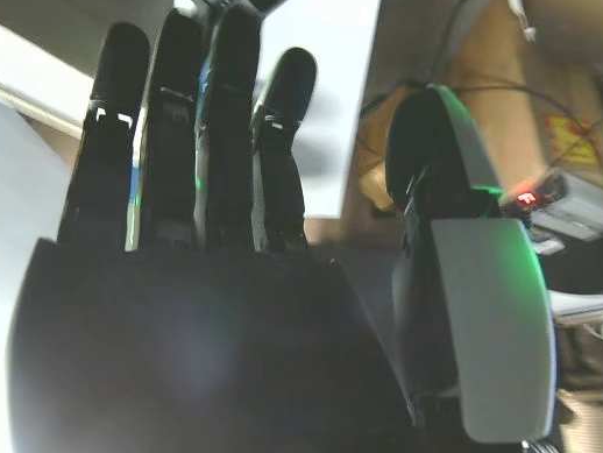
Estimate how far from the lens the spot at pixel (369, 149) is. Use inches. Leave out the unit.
43.6
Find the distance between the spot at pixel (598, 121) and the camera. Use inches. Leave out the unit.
26.9
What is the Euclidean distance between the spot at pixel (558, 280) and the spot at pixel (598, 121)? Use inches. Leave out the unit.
13.8
